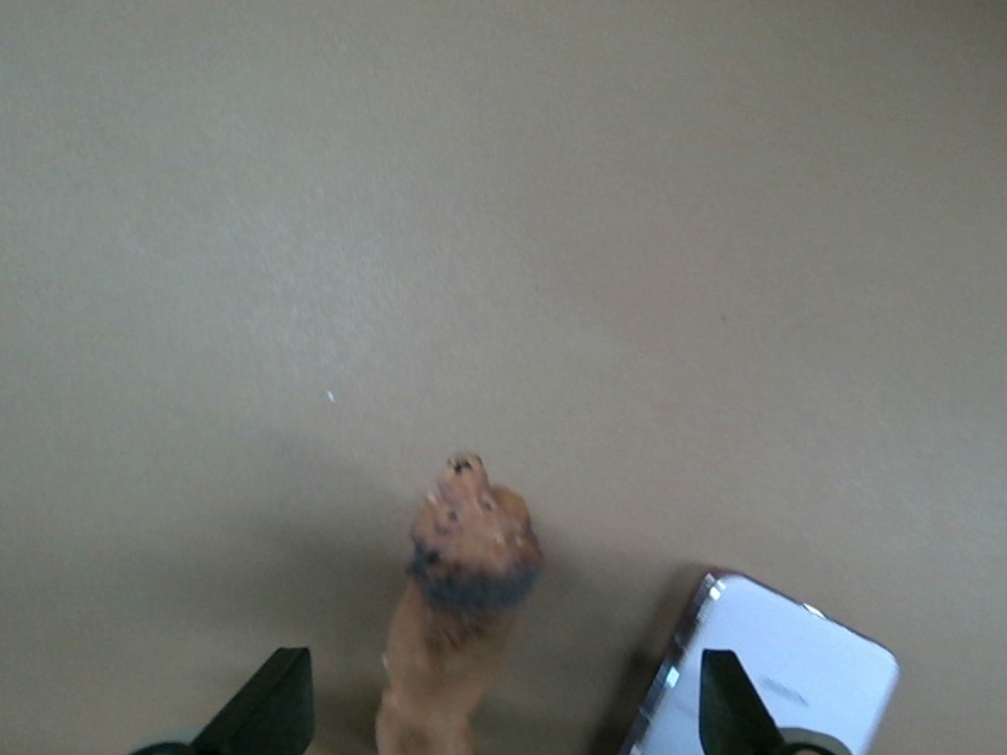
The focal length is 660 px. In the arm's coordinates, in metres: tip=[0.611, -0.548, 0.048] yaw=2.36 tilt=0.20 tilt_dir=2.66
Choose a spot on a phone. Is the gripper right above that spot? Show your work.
Phone: at (822, 679)
Where the gripper would land: (502, 646)
Error right in the picture ≈ 0.110 m
Error up in the picture ≈ -0.032 m
Picture right, in the arm's axes = (cos(yaw), sin(yaw)) = (cos(2.36), sin(2.36)) = (-0.710, 0.704)
Picture up, in the arm's axes = (-sin(yaw), cos(yaw)) = (-0.704, -0.710)
Move = error right * picture right + error up * picture up = 0.110 * (-0.710, 0.704) + (-0.032) * (-0.704, -0.710) = (-0.056, 0.100) m
Target = tip + move = (0.611, -0.548) + (-0.056, 0.100) = (0.555, -0.448) m
Distance to move = sqrt((-0.056)^2 + 0.100^2) = 0.115 m
Lined up (within 0.02 m)? 0.115 >= 0.02, so no
